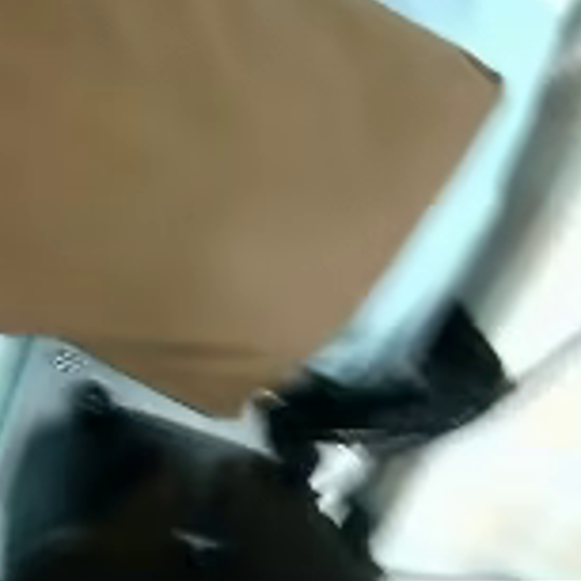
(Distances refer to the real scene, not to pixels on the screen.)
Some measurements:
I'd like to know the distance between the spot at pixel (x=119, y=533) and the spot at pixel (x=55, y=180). 202 mm
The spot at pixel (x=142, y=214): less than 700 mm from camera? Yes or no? Yes
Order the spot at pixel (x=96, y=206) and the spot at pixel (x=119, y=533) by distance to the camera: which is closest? The spot at pixel (x=119, y=533)
